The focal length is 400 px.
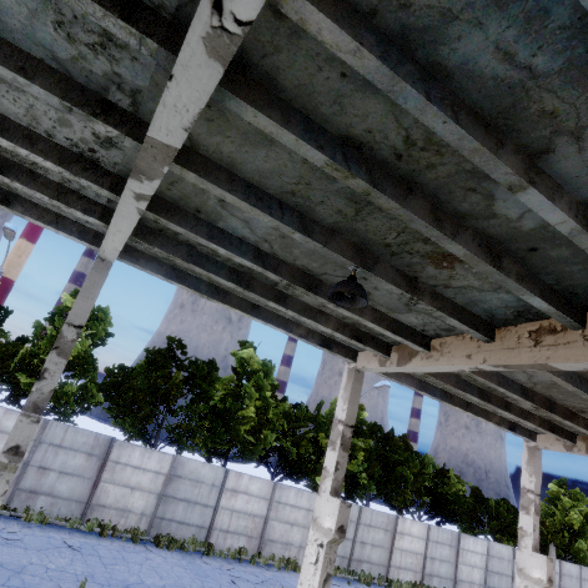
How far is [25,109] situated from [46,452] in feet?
55.5

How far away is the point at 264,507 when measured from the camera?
2144 centimetres

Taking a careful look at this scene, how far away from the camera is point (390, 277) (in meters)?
5.79

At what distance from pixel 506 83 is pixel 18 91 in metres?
4.86

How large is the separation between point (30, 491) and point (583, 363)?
19.6 meters

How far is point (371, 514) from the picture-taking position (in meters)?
24.9

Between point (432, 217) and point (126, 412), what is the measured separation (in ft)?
66.9

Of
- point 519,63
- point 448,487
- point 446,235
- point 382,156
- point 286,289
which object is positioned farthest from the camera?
point 448,487

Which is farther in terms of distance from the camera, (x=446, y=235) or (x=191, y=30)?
(x=446, y=235)

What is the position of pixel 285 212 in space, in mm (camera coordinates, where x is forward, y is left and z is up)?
(5016, 130, 1028)

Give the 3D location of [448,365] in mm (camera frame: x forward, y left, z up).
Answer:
(7338, -2696, -1246)

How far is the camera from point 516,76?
3124 mm

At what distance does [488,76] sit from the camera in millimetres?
3159

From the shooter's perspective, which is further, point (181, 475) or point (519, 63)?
point (181, 475)

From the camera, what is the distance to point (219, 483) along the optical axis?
20.4 metres

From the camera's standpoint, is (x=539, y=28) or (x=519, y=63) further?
(x=519, y=63)

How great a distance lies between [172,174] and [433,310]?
13.9 feet

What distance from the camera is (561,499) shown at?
40681mm

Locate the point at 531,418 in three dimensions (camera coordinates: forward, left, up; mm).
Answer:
(10770, -5972, -3160)

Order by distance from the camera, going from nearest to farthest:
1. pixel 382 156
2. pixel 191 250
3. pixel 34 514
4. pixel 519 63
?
pixel 519 63
pixel 382 156
pixel 191 250
pixel 34 514

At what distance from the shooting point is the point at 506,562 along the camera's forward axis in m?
30.6

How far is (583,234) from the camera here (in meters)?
4.11

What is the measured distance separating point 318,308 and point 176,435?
53.9 feet
